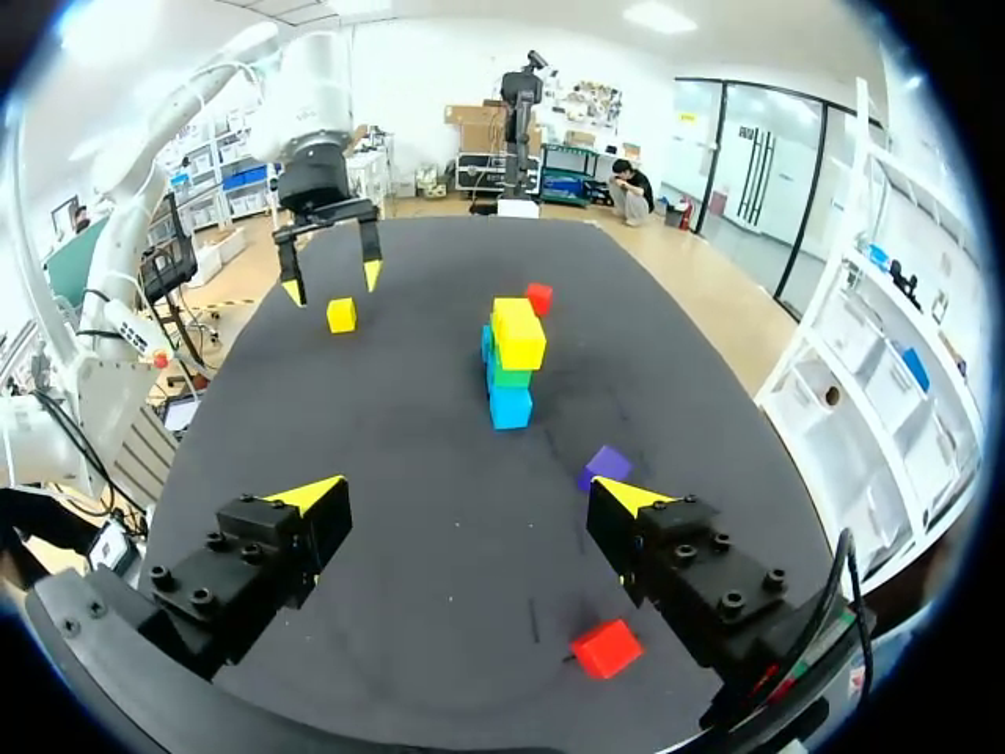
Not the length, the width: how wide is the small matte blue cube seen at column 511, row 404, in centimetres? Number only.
3.5
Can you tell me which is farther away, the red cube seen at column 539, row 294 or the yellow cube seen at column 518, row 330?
red cube
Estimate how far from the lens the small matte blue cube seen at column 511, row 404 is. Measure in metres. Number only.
0.276
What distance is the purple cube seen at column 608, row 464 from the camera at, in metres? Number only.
0.232
